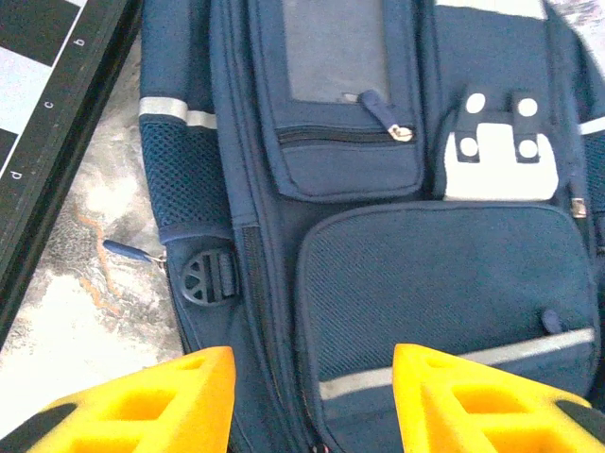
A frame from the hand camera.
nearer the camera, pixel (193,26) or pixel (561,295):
pixel (193,26)
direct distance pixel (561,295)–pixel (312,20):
26.6cm
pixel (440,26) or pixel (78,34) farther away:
pixel (440,26)
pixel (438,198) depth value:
25.4cm
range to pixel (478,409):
7.2cm
